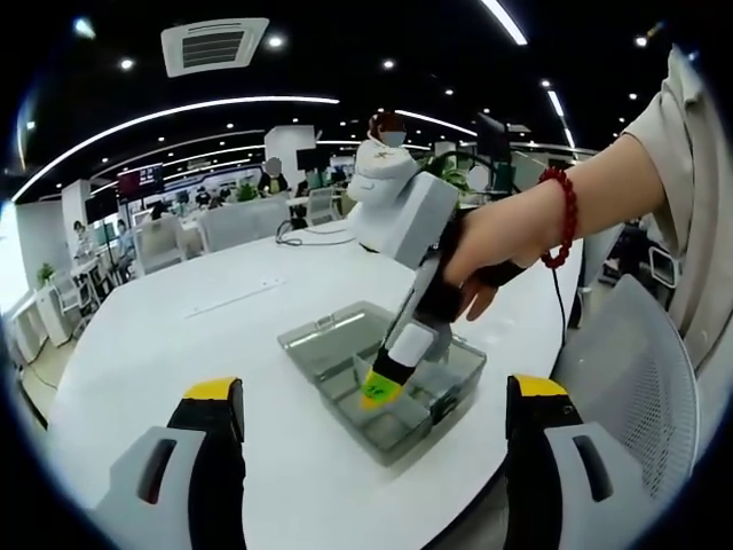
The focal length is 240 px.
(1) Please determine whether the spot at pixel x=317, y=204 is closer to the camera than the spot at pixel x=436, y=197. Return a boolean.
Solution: False
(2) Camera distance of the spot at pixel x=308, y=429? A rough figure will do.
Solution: Close to 217 mm.
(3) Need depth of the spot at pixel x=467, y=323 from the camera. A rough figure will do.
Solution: Somewhere near 382 mm.
